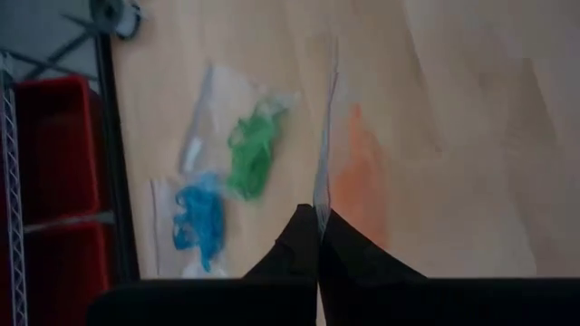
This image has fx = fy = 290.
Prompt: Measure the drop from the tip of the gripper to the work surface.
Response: 22.2 centimeters

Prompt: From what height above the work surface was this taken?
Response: 32.6 centimeters

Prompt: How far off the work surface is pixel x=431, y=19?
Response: 0.0 centimeters

